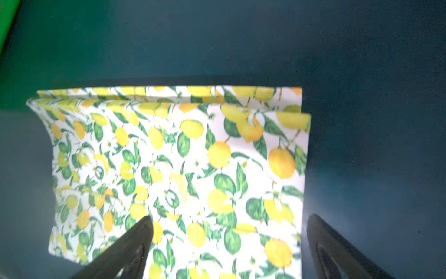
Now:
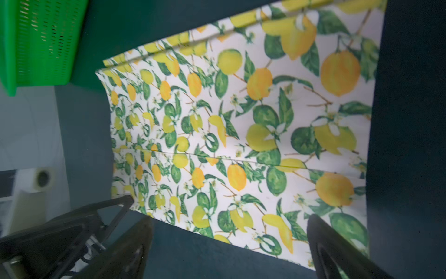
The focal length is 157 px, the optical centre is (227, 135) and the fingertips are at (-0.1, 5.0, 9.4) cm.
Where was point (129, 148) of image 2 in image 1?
[73, 189]
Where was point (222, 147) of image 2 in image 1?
[183, 204]
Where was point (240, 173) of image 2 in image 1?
[200, 232]
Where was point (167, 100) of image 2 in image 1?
[125, 145]
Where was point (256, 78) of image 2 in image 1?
[216, 149]
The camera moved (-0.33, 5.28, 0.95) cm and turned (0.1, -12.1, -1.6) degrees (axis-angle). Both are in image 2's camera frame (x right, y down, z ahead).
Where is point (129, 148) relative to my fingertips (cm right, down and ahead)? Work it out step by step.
Same point in image 1: (73, 189)
Lens distortion: small
With the camera's turn undone = (73, 189) rotated by (-0.1, 12.1, 1.6) degrees = (126, 178)
Disparity in y = 178 - 148 = 30 px
Pixels from centre = 178 - 135 = 43 px
Depth = (focal length * move down - pixels from centre * move ahead) / disparity = (157 * 5.28 - 43 * 0.95) / 30 = (828.96 - 40.85) / 30 = 788.11 / 30 = 26.3 cm
Right of the camera ≈ -16.7 cm
Down from the camera ≈ 2.0 cm
Offset = (right, down, depth) - fingertips = (-16.7, 2.0, 26.3) - (-0.1, 5.0, 9.4) = (-16.6, -3.0, 16.9) cm
Between the fingers? no
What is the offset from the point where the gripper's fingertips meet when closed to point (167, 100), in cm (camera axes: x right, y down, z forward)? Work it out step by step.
Same point in image 1: (125, 145)
Lens distortion: small
With the camera's turn undone = (125, 145) rotated by (-0.1, 12.1, 1.6) degrees = (167, 142)
Disparity in y = 142 - 100 = 42 px
Pixels from centre = 142 - 135 = 7 px
Depth = (focal length * move down - pixels from centre * move ahead) / disparity = (157 * 5.28 - 7 * 0.95) / 42 = (828.96 - 6.65) / 42 = 822.31 / 42 = 19.6 cm
Right of the camera ≈ -7.6 cm
Down from the camera ≈ -4.2 cm
Offset = (right, down, depth) - fingertips = (-7.6, -4.2, 19.6) - (-0.1, 5.0, 9.4) = (-7.5, -9.2, 10.2) cm
Between the fingers? no
